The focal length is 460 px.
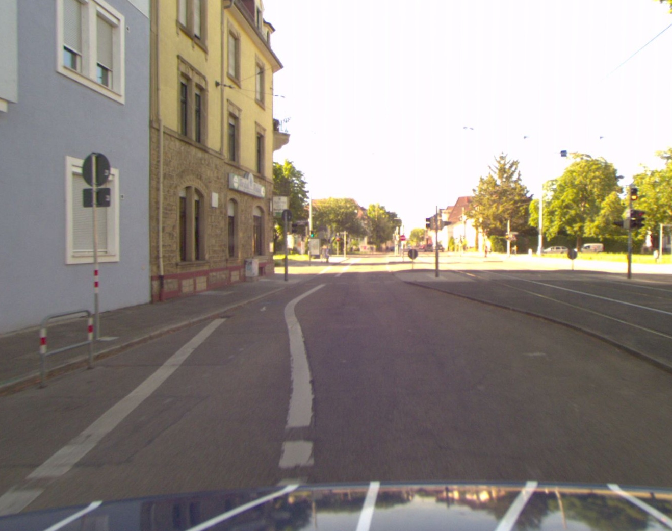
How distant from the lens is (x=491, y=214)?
7333cm

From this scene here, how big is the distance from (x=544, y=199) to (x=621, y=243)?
79.0ft

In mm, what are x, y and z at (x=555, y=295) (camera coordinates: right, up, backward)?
(6547, -887, -13285)

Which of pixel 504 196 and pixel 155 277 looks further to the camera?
pixel 504 196

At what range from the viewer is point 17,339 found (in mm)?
8990

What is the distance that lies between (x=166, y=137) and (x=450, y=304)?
31.3 ft

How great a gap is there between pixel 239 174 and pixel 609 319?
1560 cm

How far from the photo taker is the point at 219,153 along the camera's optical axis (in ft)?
58.5

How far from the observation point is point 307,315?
38.3ft

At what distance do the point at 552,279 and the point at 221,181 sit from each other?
1441cm

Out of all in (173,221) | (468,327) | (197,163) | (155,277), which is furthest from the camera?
(197,163)

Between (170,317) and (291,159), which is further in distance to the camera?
(291,159)

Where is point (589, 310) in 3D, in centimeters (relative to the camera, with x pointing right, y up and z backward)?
(590, -105, -1031)

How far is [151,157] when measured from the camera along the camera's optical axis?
525 inches

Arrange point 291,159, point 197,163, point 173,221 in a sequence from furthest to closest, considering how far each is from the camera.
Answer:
point 291,159, point 197,163, point 173,221

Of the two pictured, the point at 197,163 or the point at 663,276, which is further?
the point at 663,276

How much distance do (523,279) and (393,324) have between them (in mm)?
11754

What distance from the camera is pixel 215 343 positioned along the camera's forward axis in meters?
8.81

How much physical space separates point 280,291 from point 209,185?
15.3 feet

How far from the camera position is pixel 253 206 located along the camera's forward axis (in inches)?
868

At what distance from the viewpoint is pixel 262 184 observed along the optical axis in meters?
23.2

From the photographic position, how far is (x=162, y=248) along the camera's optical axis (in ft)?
46.0

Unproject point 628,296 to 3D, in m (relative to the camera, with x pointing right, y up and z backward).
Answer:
(8.68, -0.91, -13.06)
